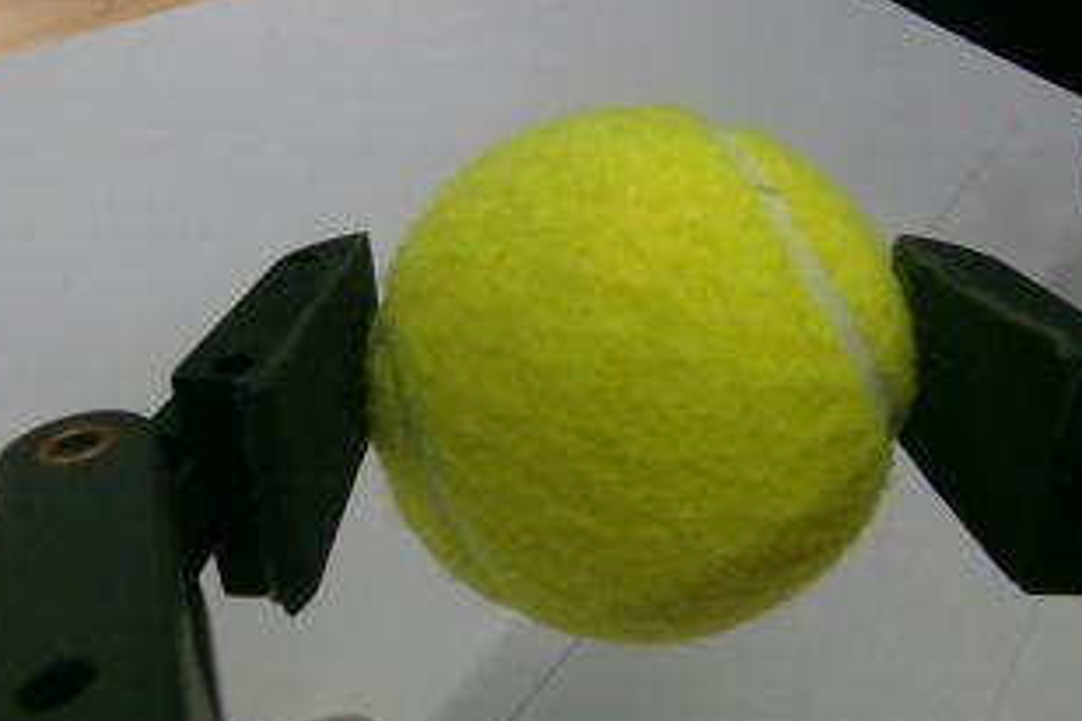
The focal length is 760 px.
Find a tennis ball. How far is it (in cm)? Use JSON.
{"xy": [639, 365], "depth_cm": 7.8}
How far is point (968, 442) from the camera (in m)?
0.093
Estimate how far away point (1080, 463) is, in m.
0.077
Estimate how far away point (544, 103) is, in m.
0.327
